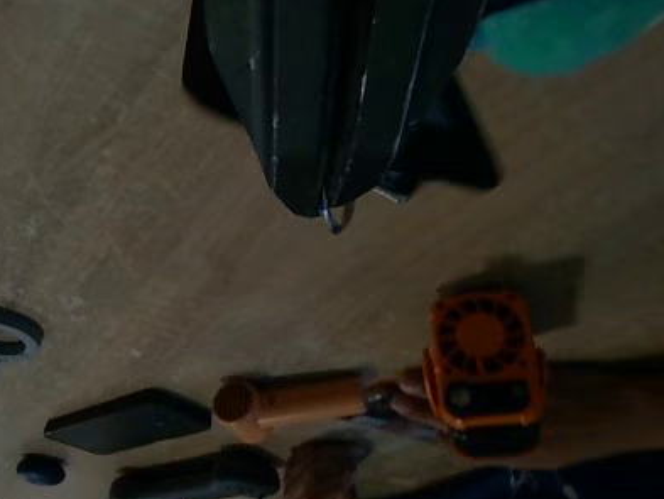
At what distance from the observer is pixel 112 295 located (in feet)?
1.33

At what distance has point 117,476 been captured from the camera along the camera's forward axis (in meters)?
0.78

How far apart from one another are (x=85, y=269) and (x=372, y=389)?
0.23m

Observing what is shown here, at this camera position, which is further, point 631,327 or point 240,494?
point 240,494

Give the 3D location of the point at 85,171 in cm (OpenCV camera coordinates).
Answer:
(-11.5, -3.7, 30.5)

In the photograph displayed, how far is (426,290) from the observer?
0.40 meters

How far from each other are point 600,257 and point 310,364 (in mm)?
216

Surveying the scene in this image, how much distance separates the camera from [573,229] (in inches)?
13.79

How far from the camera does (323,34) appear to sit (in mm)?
71

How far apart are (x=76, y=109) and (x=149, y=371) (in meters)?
0.29

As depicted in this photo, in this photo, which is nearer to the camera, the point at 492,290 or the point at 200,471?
the point at 492,290

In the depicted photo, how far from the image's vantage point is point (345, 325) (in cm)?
44.1

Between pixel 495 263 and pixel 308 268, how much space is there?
0.10 m

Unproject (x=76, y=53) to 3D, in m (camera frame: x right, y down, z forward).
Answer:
(-0.096, -0.074, 0.247)

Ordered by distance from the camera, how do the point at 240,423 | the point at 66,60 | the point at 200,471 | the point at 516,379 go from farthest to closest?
the point at 200,471, the point at 240,423, the point at 516,379, the point at 66,60

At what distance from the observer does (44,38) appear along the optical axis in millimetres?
240

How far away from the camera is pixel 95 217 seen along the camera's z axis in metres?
0.34

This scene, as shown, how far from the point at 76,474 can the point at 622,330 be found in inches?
25.08

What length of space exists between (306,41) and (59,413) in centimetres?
60.5

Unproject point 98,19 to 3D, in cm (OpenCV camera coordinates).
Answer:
(-8.3, -8.2, 23.4)

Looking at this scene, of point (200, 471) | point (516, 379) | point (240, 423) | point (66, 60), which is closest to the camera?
point (66, 60)

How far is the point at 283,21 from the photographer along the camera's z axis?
7.0cm

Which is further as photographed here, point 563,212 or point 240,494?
point 240,494
